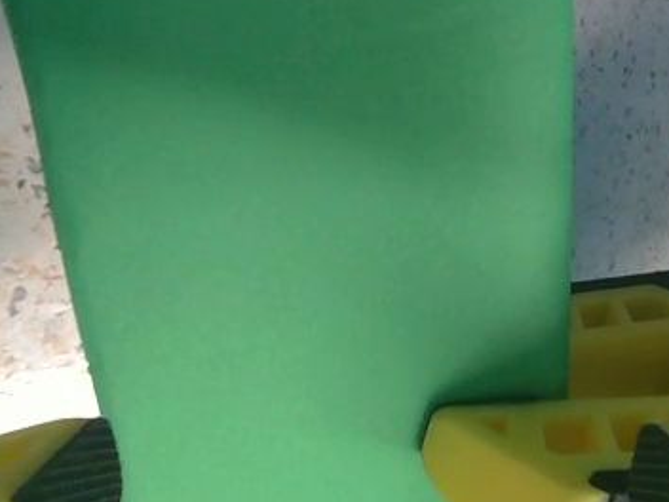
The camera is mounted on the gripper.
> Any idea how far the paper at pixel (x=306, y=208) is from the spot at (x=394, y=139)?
0.8 inches
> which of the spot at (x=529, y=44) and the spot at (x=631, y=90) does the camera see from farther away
the spot at (x=631, y=90)
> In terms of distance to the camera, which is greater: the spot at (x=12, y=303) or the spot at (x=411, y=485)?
the spot at (x=411, y=485)
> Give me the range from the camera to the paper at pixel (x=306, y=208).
5.2 inches
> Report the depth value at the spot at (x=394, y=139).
5.2 inches
